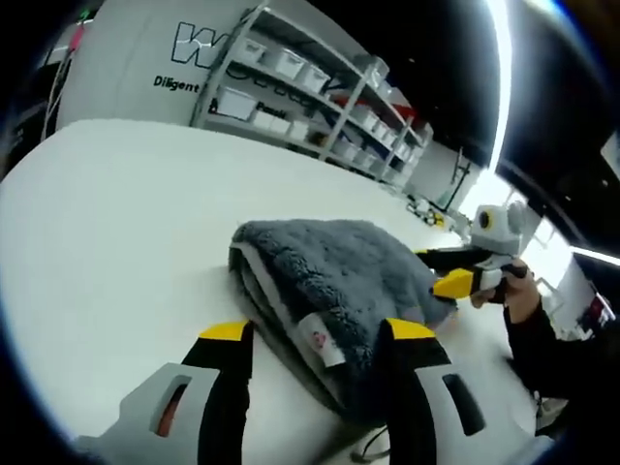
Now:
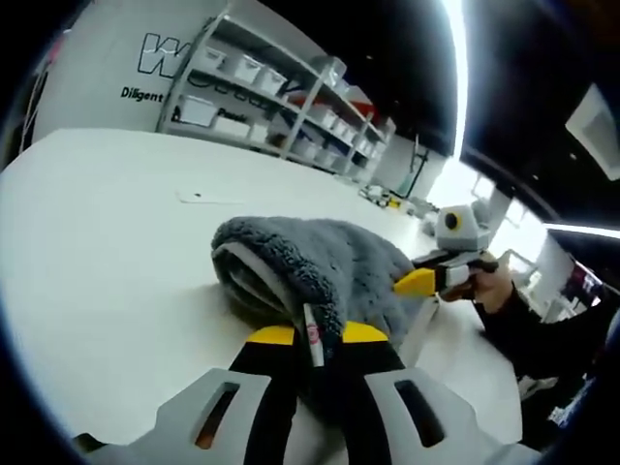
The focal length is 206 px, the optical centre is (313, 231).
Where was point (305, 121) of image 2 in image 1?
[347, 121]
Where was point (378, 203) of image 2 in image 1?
[426, 220]
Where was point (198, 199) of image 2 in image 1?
hidden
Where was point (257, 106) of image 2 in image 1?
[297, 102]
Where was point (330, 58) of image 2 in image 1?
[373, 58]
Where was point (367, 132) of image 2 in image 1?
[407, 136]
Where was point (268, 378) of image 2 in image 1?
on the gripper
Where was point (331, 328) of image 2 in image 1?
on the gripper
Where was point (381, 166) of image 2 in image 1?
[417, 171]
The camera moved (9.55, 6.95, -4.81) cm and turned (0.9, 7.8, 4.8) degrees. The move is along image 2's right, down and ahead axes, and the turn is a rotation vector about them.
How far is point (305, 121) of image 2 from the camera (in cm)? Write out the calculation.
Match in image 1: (347, 121)
Lens distortion: too large to triangulate
Estimated depth ≈ 303.8 cm
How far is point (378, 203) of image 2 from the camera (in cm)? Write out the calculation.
Match in image 1: (426, 220)
Lens distortion: too large to triangulate
Estimated depth ≈ 111.0 cm
